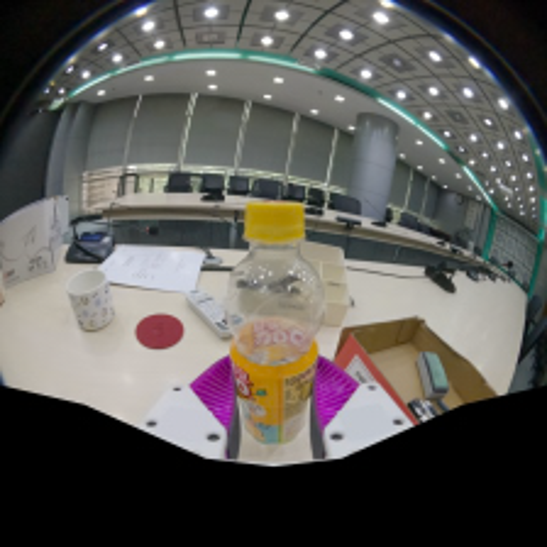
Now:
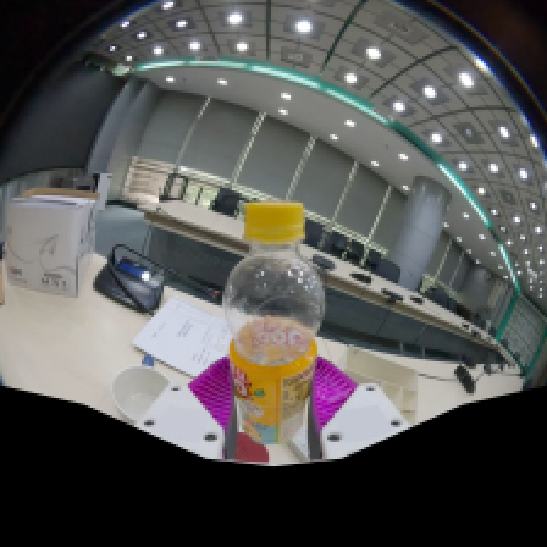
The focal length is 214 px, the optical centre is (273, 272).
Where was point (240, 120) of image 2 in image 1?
[174, 106]
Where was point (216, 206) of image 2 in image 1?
[169, 189]
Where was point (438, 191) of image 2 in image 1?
[383, 124]
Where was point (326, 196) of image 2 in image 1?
[273, 153]
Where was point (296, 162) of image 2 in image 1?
[237, 129]
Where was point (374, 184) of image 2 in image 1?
[318, 130]
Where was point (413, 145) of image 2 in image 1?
[346, 85]
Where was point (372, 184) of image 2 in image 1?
[316, 131]
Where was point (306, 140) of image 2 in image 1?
[242, 107]
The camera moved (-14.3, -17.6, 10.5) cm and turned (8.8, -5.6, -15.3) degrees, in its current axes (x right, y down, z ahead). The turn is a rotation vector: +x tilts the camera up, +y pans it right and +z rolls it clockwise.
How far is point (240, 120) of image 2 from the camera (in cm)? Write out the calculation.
In image 1: (174, 106)
Lens distortion: too large to triangulate
Depth by eye ≈ 401.1 cm
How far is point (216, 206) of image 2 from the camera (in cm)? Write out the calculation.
In image 1: (169, 189)
Lens distortion: too large to triangulate
Depth by eye ≈ 422.8 cm
